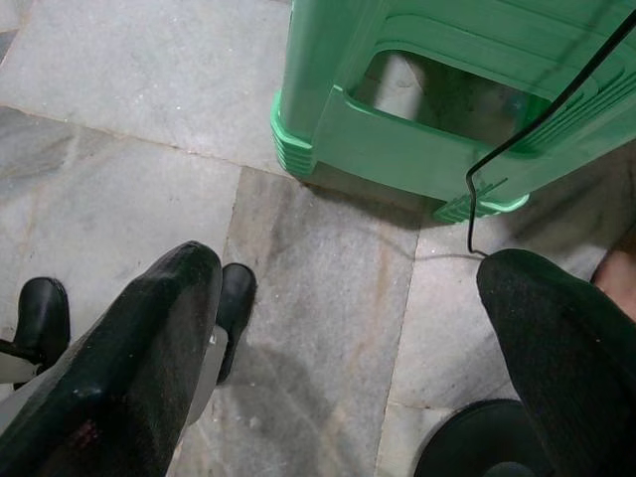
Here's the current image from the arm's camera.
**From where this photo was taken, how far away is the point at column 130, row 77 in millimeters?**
The depth of the point at column 130, row 77 is 680 mm.

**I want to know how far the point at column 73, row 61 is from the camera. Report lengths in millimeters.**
In this image, the depth of the point at column 73, row 61 is roughly 678 mm.

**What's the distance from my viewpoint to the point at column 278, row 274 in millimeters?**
Along the camera's viewing axis, the point at column 278, row 274 is 668 mm out.

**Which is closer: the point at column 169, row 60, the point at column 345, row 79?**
Of the two, the point at column 169, row 60 and the point at column 345, row 79, the one nearest the camera is the point at column 345, row 79.

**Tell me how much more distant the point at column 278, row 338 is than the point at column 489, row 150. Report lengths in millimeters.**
The depth of the point at column 278, row 338 exceeds that of the point at column 489, row 150 by 248 mm.

